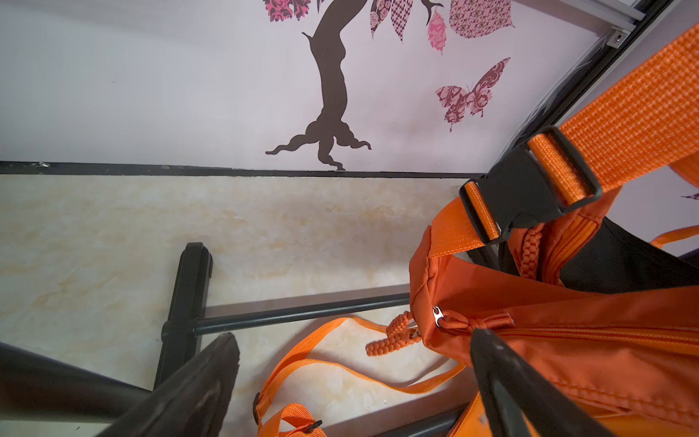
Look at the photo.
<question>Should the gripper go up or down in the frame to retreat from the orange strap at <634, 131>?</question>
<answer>down</answer>
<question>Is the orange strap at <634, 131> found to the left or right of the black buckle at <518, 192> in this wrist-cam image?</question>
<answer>right</answer>
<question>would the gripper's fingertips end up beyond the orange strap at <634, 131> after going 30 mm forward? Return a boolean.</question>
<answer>False</answer>
